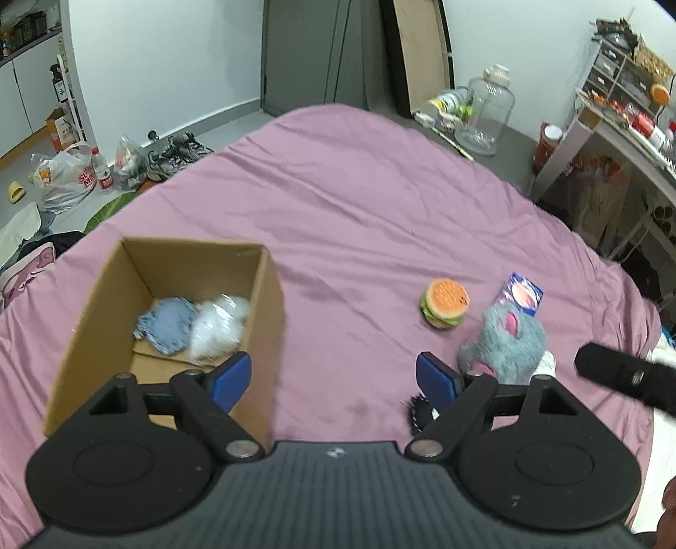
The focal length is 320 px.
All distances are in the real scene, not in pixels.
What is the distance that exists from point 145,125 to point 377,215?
1.169m

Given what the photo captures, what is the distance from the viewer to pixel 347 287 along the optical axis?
31.9 cm

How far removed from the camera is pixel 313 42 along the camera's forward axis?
1.017 meters

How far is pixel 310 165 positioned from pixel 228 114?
3.839 ft

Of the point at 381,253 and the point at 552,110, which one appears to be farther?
the point at 552,110

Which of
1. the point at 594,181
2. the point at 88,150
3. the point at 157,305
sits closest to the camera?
the point at 157,305

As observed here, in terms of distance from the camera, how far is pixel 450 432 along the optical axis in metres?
0.065

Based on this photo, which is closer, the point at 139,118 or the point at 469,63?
the point at 469,63

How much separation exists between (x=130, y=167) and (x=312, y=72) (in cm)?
83.3

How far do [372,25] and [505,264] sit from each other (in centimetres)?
58.5

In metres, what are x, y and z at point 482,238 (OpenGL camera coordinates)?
(0.202, 0.059, -0.396)

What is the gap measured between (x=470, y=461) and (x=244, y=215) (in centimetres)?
36.6

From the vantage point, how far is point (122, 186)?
3.182 ft

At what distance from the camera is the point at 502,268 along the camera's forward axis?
1.193 ft

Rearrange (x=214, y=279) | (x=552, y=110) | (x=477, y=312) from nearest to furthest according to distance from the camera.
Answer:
(x=214, y=279) < (x=477, y=312) < (x=552, y=110)

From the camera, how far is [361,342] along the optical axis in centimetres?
28.5

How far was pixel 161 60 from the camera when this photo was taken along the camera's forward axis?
854 mm

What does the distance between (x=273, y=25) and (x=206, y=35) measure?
12.73 inches

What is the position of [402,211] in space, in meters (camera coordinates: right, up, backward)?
(0.090, 0.093, -0.406)

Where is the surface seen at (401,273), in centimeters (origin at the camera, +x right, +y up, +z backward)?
(7.1, 0.8, -33.6)

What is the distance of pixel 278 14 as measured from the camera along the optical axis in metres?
0.998

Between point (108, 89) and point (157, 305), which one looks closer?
point (157, 305)

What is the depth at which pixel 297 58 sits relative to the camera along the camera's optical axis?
44.07 inches
